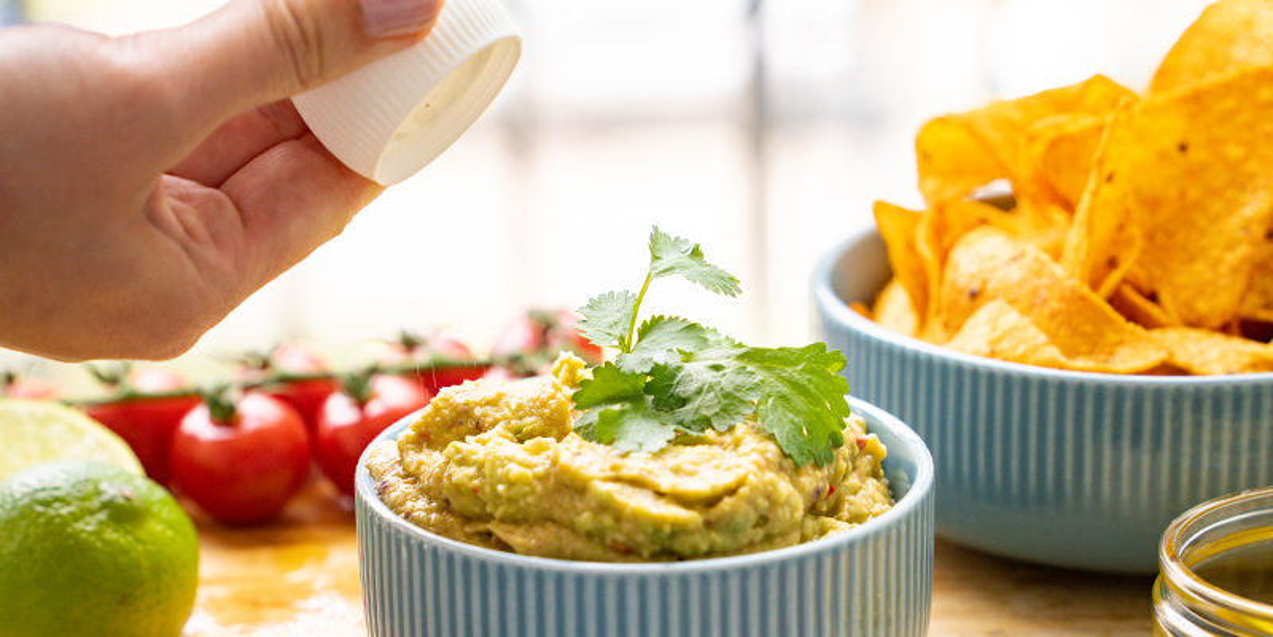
### Which would the camera see as farther away: the red tomato at pixel x=242, y=459 or the bowl rim at pixel x=697, y=564?
The red tomato, I'd say.

### Kindly provide the distance between the red tomato at pixel x=242, y=459 and point x=739, y=540. Roughly is fine.
Around 18 centimeters, point to point.

### Between the cilantro sprig at pixel x=700, y=371 and point x=186, y=445, which is nearer the lens?
The cilantro sprig at pixel x=700, y=371 is nearer.

### what is distance of the tortilla chip at pixel x=1041, y=303 to the camera
Roughly is fine.
Somewhere near 48 centimeters.

